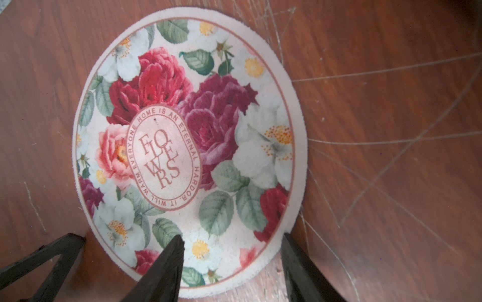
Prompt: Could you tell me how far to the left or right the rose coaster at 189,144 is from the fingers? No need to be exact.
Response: Left: 3 centimetres.

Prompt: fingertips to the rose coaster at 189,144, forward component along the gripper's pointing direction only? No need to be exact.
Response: About 4 centimetres.

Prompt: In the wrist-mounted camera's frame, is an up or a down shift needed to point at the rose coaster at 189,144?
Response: Up.

